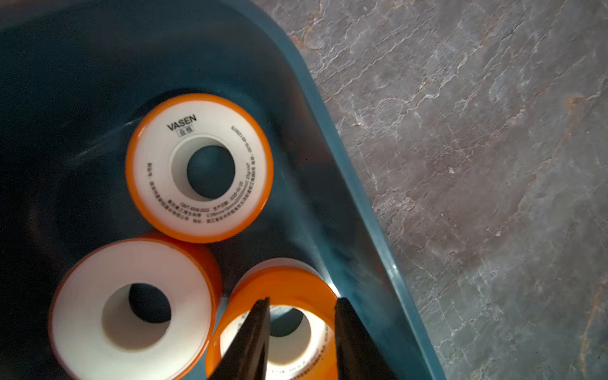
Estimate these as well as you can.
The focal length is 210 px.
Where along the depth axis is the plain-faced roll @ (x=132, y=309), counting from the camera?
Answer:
Its depth is about 4.8 in.
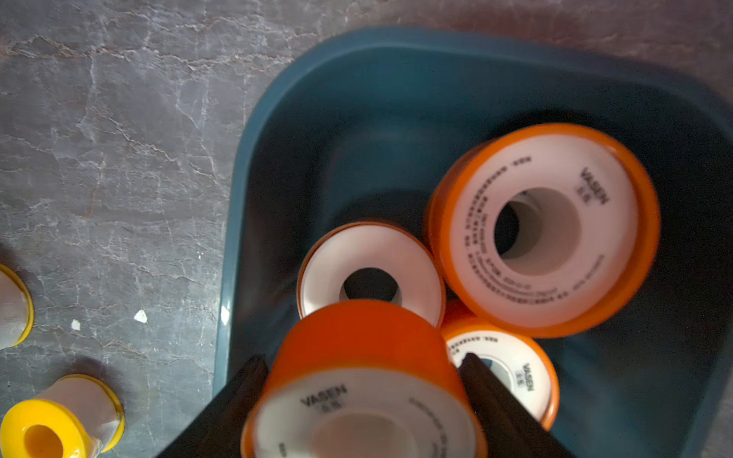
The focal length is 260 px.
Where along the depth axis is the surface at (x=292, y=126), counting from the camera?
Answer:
Its depth is about 3.7 in.
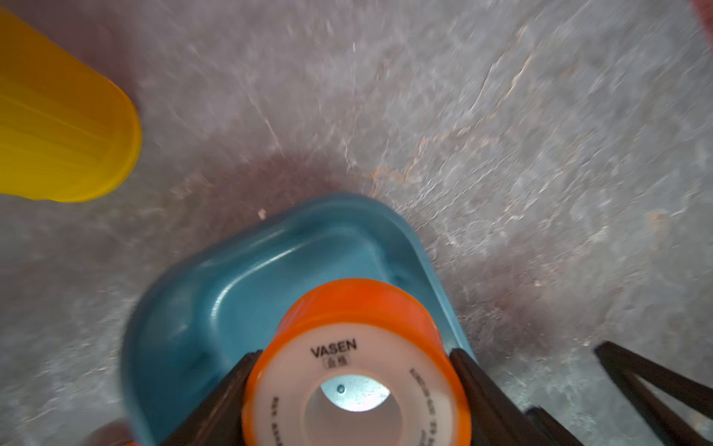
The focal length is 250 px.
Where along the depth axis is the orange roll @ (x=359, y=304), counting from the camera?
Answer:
Its depth is about 2.8 in.
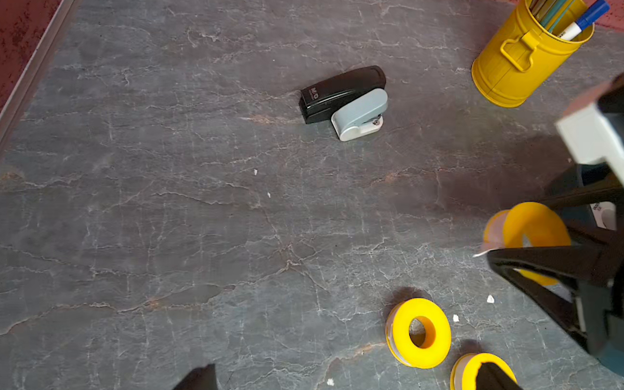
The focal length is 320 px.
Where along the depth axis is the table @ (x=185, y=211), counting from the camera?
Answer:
Its depth is about 13.4 in.
